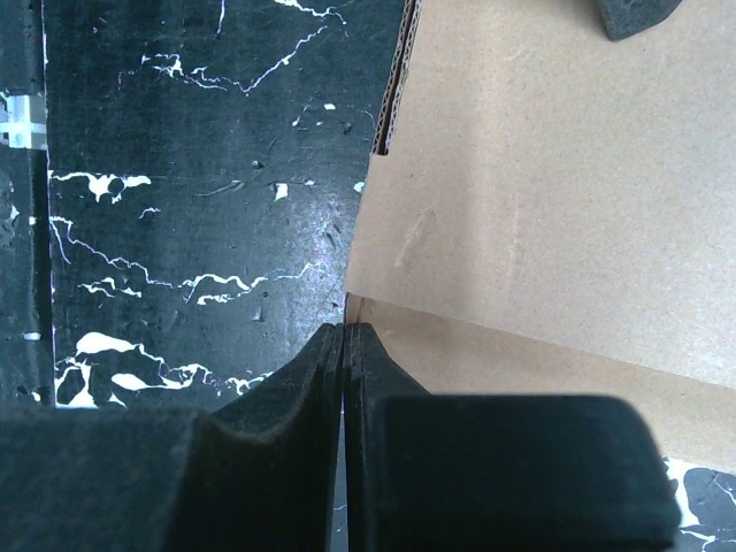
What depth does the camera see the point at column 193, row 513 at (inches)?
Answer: 1.5
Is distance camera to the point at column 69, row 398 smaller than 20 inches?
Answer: yes
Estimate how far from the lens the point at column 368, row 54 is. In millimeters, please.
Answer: 154
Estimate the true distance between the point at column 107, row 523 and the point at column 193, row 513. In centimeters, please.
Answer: 1.0
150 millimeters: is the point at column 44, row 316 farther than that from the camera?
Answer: yes
